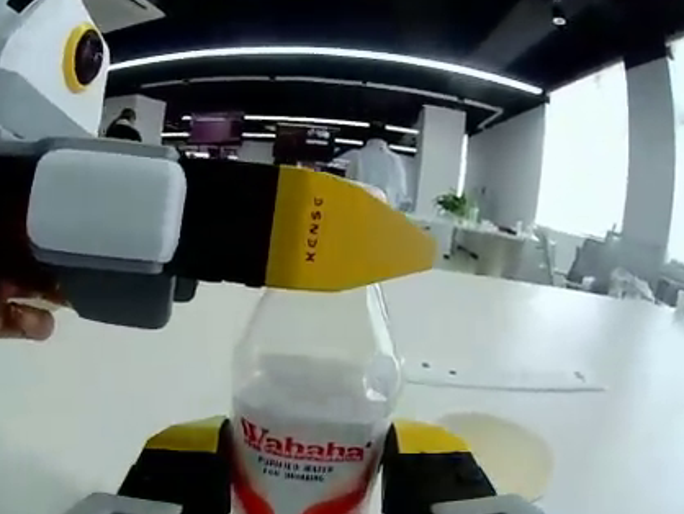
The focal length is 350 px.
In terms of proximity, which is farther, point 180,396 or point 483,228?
point 483,228

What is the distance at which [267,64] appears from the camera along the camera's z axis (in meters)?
4.21

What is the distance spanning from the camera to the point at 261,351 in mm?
82

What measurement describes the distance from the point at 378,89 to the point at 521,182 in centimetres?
257.1

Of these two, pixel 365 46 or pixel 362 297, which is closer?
pixel 362 297

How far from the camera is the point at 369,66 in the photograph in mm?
4113

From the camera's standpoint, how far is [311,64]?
13.781ft

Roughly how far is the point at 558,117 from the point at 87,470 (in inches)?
187.03

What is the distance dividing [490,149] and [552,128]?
5.405 ft

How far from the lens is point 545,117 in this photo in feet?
12.14

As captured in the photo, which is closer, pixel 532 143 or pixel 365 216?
pixel 365 216

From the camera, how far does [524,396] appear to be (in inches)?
12.45

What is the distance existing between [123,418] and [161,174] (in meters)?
0.24

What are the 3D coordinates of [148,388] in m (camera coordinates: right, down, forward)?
(-0.164, 0.113, 0.246)

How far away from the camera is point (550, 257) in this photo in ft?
3.84

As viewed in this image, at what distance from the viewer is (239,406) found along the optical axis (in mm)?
83

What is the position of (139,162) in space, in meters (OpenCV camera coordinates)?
(-0.040, -0.019, 0.058)

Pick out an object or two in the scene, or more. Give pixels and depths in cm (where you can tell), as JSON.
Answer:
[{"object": "white table", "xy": [681, 411]}, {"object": "red label", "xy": [313, 460], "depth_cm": 7.9}]
